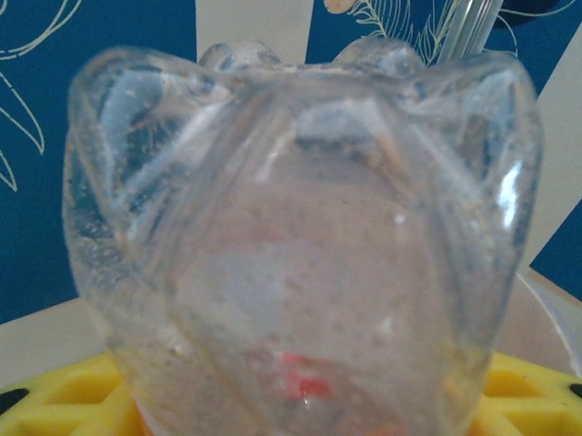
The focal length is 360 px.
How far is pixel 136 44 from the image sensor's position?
28.1cm

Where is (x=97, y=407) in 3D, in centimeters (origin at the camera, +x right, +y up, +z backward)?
(-3.3, -3.2, -6.0)

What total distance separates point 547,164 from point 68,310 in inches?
24.66

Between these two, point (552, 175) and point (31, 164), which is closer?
point (31, 164)

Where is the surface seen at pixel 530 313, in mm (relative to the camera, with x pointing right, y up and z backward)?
(162, -66, -241)

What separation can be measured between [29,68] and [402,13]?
0.392 meters

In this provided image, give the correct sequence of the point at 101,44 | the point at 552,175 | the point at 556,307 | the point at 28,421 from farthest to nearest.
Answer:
the point at 556,307 → the point at 552,175 → the point at 101,44 → the point at 28,421

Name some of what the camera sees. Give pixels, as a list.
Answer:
- clear plastic bottle [301,255]

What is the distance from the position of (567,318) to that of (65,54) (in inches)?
26.47

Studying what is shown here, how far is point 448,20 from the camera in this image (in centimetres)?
48.7

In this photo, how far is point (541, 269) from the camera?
1.710 feet

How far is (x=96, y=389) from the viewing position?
7.0 centimetres

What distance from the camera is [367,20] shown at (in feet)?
1.324

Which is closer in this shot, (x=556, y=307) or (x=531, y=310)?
(x=531, y=310)

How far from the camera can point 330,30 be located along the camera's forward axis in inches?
15.04

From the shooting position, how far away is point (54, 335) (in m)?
0.400

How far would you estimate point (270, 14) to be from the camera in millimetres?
332

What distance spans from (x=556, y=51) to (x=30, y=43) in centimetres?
55.2
